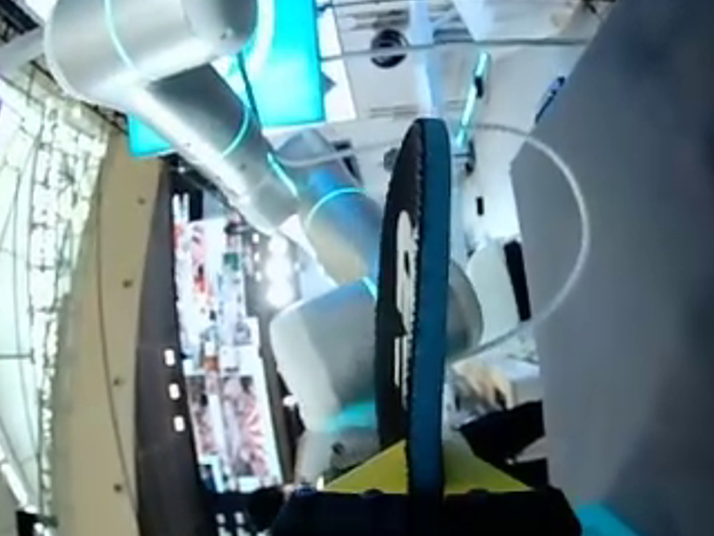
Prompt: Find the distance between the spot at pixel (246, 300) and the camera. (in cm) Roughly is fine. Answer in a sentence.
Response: The spot at pixel (246, 300) has a depth from the camera of 653 cm.

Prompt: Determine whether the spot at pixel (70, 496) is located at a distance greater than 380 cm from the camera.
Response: Yes

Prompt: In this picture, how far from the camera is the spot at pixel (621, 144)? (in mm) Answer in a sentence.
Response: The spot at pixel (621, 144) is at a depth of 459 mm.

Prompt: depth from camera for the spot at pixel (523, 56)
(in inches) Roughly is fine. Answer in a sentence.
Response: Relative to the camera, the spot at pixel (523, 56) sits at a depth of 106 in.

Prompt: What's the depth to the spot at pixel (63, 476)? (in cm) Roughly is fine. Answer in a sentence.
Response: The distance between the lens and the spot at pixel (63, 476) is 529 cm.

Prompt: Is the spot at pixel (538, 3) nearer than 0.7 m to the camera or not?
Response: No

